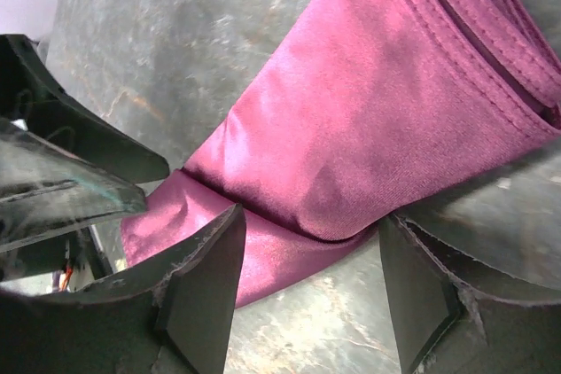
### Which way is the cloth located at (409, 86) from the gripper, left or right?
right

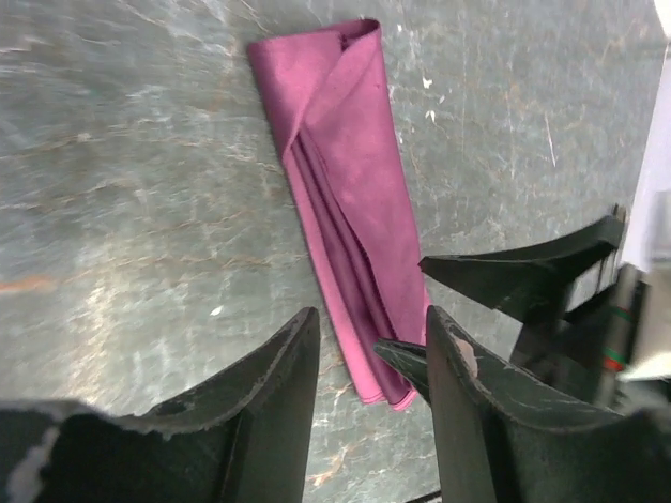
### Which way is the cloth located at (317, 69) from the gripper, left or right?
left

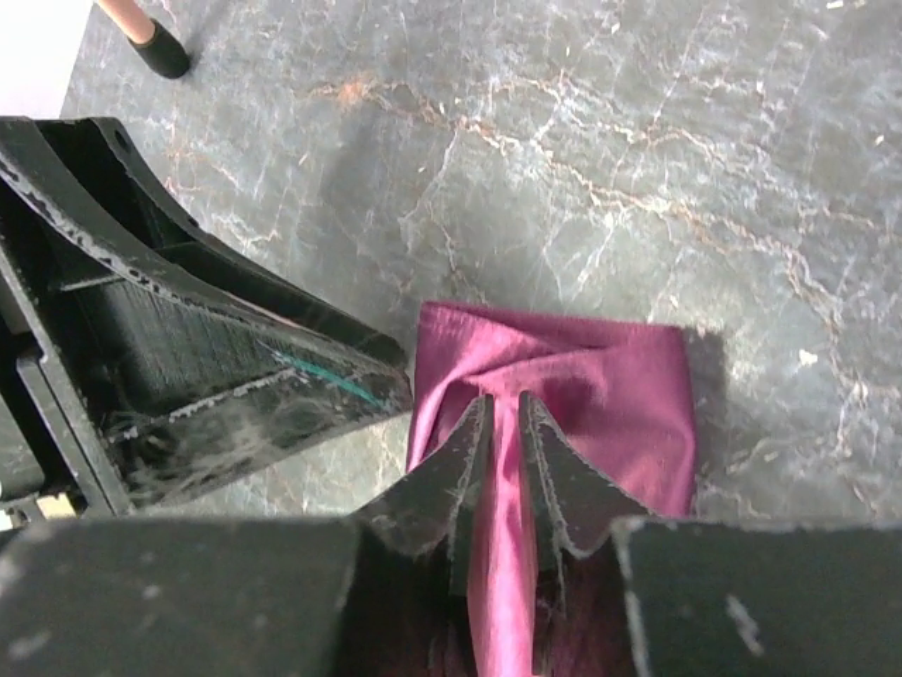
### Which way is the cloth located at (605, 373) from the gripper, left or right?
right

